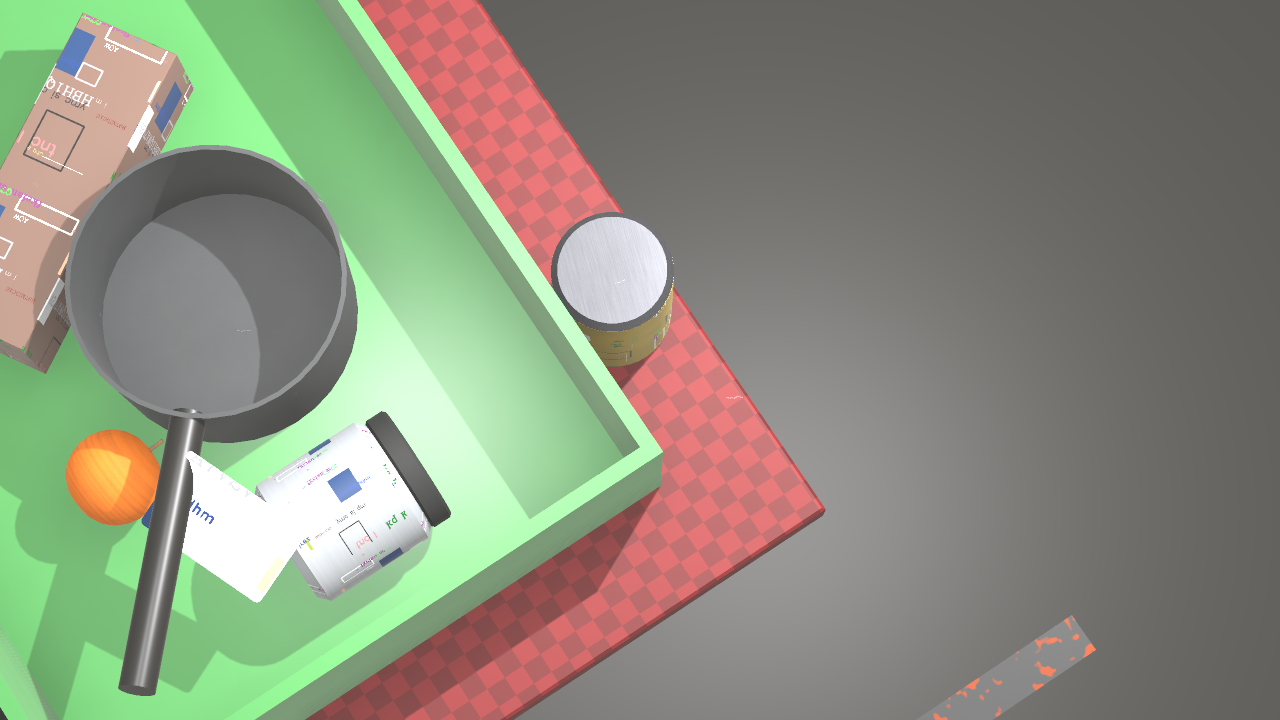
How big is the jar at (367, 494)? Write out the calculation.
Actual size ≈ 8.1 cm
Opposite edges: (305, 535), (419, 461)
Size in the image = √((419 − 305)² + (535 − 461)²) = 136 px
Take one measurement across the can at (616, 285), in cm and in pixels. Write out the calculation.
Actual size ≈ 7.1 cm
Opposite edges: (571, 316), (669, 250)
Size in the image = √((669 − 571)² + (316 − 250)²) = 118 px
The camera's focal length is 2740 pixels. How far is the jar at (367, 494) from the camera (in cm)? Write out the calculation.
Depth = focal length × actual size ÷ size in the image = 2740 × 8.1 ÷ 136 = 163.2 cm
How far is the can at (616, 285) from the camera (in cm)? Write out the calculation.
Depth = focal length × actual size ÷ size in the image = 2740 × 7.1 ÷ 118 = 164.9 cm
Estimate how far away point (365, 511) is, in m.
1.633
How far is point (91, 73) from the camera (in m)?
1.702
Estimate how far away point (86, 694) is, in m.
1.691
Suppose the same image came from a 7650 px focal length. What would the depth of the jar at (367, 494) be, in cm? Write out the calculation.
Depth = focal length × actual size ÷ size in the image = 7650 × 8.1 ÷ 136 = 455.6 cm
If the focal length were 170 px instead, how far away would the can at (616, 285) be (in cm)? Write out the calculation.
Depth = focal length × actual size ÷ size in the image = 170 × 7.1 ÷ 118 = 10.2 cm
